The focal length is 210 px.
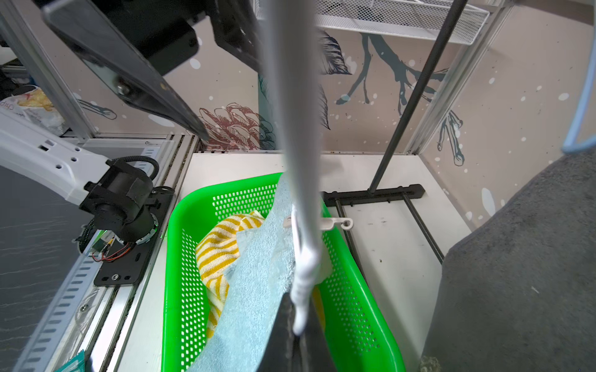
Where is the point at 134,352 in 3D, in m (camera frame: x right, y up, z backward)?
(-0.241, -0.233, -0.309)

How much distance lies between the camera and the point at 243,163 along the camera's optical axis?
23.28 inches

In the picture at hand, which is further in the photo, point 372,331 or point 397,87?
point 397,87

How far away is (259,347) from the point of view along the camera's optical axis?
21.1cm

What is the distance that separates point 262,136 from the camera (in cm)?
67.4

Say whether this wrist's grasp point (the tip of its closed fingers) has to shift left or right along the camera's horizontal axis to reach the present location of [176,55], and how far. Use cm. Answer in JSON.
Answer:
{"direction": "left", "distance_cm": 9.2}

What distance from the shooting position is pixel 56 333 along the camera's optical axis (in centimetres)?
31.3

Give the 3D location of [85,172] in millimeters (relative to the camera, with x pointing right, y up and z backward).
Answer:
(-305, 15, -300)

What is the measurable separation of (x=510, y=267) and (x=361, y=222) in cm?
26.1

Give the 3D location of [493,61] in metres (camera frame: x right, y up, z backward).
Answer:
(0.475, 0.275, -0.502)

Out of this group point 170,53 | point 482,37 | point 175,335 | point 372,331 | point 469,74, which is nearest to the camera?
point 170,53

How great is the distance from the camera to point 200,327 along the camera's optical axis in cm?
30.2

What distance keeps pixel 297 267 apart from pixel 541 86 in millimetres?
641

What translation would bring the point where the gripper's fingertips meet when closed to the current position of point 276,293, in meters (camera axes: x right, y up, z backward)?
(-0.019, -0.044, -0.098)

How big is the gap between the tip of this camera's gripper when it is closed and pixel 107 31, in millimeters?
153

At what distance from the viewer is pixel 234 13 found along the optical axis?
14.6cm

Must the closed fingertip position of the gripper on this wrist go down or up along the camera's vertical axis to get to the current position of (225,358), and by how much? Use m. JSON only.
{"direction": "down", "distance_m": 0.130}

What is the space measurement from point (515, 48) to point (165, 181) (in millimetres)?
858

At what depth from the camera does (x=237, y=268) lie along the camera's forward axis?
294 mm

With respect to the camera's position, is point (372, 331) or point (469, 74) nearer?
point (372, 331)

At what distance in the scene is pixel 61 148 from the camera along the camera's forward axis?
0.29 meters

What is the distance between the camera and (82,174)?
297mm

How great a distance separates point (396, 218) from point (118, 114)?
790 millimetres

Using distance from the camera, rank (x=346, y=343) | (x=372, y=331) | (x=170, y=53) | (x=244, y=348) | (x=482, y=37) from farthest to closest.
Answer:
(x=482, y=37) > (x=346, y=343) > (x=372, y=331) > (x=244, y=348) > (x=170, y=53)

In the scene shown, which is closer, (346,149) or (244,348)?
(244,348)

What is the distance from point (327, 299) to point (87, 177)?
415 millimetres

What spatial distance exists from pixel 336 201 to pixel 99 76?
1.492ft
